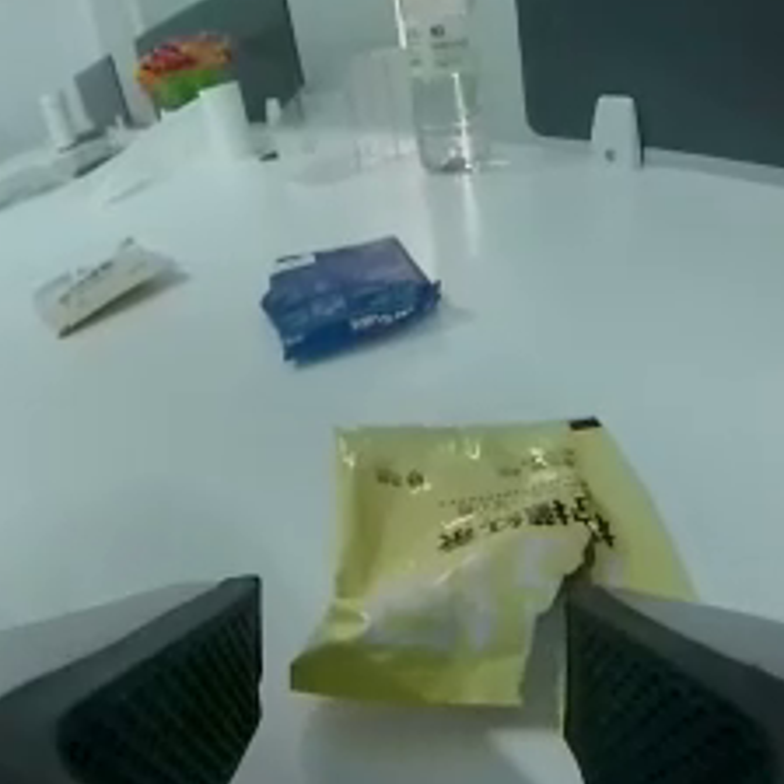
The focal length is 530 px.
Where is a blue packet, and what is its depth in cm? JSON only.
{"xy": [330, 299], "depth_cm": 25.8}
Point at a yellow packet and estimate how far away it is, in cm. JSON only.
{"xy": [463, 530], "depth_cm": 11.6}
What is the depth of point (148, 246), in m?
0.42
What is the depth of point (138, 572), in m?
0.15
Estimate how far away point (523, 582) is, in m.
0.10
